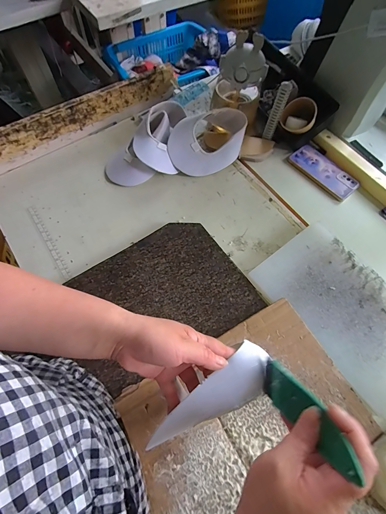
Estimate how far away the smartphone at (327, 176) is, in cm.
65.8
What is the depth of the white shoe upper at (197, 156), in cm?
63.0
